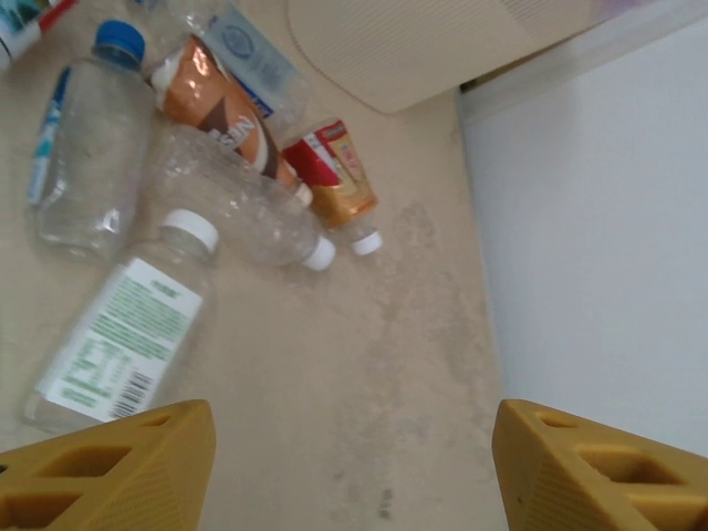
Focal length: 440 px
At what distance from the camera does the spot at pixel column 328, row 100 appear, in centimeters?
49.2 centimeters

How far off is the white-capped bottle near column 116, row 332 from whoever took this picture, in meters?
0.258 meters

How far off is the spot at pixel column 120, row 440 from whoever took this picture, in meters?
0.072 meters

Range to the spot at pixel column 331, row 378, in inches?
16.6 inches

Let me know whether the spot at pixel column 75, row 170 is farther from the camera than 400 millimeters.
No

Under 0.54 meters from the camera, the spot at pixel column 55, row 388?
Yes

